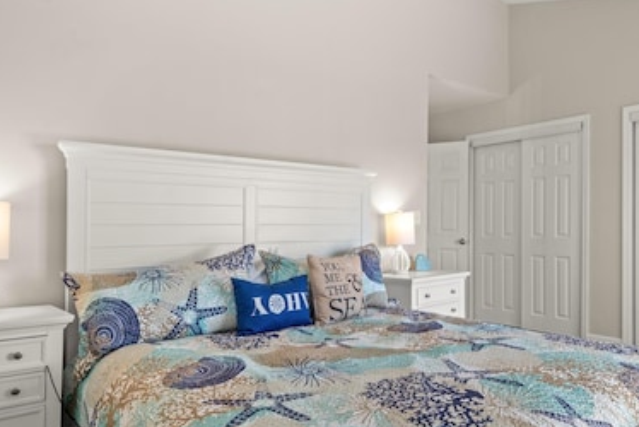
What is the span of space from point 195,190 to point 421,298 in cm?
168

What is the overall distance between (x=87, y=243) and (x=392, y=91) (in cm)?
254

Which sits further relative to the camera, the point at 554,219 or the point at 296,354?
the point at 554,219

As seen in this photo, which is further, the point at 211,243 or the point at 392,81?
the point at 392,81

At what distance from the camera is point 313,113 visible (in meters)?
3.64

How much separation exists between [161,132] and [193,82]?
0.36m

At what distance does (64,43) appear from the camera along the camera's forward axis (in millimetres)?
2656

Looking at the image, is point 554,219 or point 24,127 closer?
point 24,127

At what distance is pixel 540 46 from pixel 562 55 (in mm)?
254

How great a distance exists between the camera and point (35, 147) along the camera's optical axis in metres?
2.57

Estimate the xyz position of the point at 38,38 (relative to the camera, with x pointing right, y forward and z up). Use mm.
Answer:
(-1334, 2588, 832)

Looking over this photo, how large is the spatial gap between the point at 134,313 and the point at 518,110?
4170 mm

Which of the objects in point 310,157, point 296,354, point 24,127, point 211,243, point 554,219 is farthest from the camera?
point 554,219

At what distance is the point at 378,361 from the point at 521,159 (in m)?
3.76

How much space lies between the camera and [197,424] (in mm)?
1362

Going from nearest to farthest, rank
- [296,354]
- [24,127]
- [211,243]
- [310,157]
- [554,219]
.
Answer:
[296,354]
[24,127]
[211,243]
[310,157]
[554,219]

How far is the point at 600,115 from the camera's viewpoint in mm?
4502

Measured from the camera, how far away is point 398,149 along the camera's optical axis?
4196 millimetres

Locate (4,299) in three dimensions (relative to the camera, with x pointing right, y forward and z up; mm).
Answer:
(-1446, 2480, -399)

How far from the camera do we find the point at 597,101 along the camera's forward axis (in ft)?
14.8

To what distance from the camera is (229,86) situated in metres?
3.22

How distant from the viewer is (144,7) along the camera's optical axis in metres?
2.91

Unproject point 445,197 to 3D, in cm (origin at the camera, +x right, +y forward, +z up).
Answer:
(132, 550, 17)
